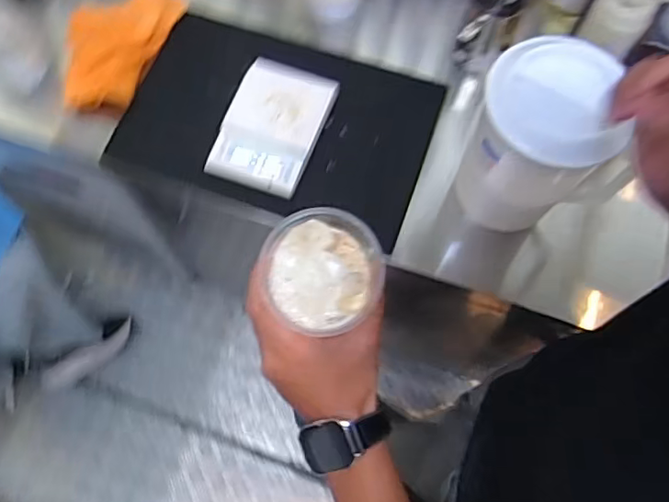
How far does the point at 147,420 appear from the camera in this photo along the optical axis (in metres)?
1.459

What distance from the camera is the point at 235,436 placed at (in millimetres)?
1456

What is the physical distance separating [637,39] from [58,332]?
1.345m

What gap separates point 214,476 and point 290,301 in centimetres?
117.1

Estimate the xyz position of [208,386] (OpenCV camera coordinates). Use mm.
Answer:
(-340, 365, 1493)

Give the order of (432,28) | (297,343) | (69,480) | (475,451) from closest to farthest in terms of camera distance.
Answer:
(297,343) < (475,451) < (432,28) < (69,480)

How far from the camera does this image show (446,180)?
33.93 inches

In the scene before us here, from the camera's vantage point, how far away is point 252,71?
2.674 feet

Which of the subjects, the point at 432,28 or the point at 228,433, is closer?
the point at 432,28

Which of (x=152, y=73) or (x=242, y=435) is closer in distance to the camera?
(x=152, y=73)

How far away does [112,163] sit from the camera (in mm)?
844

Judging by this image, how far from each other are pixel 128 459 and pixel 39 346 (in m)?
0.362

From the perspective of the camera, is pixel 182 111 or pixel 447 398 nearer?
pixel 182 111

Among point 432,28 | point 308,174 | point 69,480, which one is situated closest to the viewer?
point 308,174

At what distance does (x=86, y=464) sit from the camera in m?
1.392

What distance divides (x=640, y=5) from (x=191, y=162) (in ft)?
2.066

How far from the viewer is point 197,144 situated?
86.6cm

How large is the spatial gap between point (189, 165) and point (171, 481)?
923 millimetres

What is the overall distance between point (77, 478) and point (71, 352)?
0.309 meters

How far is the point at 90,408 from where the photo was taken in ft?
4.741

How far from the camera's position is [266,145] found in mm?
790

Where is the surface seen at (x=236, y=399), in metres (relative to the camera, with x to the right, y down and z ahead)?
(-0.262, 0.398, 1.486)

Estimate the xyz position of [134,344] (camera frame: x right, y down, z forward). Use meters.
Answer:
(-0.530, 0.247, 1.469)
